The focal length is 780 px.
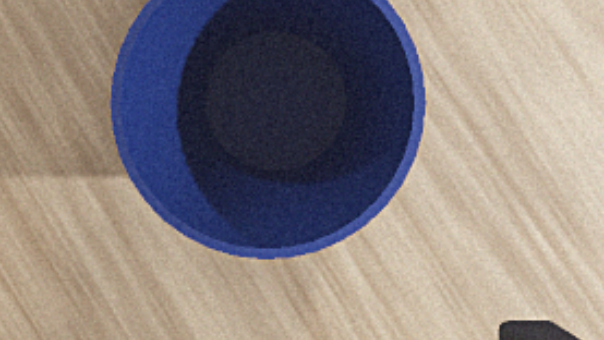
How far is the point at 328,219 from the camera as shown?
0.781 ft

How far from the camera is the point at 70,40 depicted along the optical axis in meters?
0.317

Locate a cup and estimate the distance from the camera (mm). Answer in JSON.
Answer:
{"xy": [267, 103], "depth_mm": 316}

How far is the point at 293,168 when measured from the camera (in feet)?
1.040

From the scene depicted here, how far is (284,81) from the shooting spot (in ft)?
1.033

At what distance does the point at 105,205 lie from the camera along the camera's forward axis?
12.74 inches

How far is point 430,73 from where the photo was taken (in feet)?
1.045

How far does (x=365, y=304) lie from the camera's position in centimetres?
32.7

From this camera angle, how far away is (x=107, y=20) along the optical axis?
1.037ft
